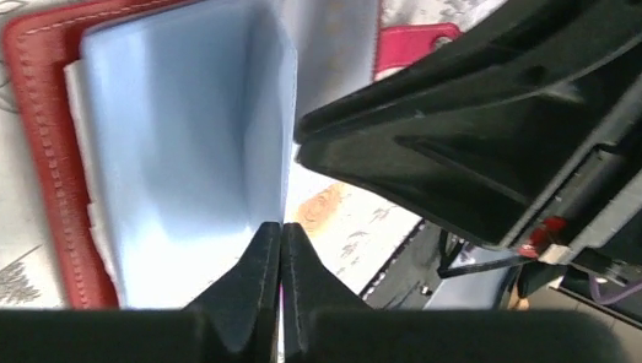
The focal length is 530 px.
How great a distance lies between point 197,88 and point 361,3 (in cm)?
8.9

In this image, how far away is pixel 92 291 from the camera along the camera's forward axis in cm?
15.3

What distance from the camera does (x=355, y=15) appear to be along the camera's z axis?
0.21 metres

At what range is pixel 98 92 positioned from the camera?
0.410 feet

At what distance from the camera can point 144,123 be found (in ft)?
0.46

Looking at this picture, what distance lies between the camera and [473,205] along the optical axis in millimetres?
193

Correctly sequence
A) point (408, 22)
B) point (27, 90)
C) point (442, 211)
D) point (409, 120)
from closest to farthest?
point (27, 90)
point (409, 120)
point (442, 211)
point (408, 22)

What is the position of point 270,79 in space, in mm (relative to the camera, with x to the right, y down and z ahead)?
(-16, -32, 164)

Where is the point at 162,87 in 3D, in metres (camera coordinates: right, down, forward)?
(-0.044, -0.026, 0.141)

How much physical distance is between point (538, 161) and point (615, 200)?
2.5 centimetres

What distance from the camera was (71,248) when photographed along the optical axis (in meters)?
0.14

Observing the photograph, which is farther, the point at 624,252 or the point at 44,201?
the point at 624,252

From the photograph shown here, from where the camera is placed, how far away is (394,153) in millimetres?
183

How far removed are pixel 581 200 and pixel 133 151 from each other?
0.464 ft

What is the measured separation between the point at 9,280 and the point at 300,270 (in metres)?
0.08

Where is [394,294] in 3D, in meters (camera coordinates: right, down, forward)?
(0.055, 0.086, 0.411)

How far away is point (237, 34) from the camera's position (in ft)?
0.52

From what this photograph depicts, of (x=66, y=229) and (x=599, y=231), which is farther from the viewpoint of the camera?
(x=599, y=231)

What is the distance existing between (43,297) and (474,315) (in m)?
0.14

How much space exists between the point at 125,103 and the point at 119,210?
0.103 feet

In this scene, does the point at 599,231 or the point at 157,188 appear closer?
the point at 157,188

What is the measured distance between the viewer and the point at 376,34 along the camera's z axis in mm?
230

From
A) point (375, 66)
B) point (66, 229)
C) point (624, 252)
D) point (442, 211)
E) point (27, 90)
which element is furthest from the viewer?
point (624, 252)
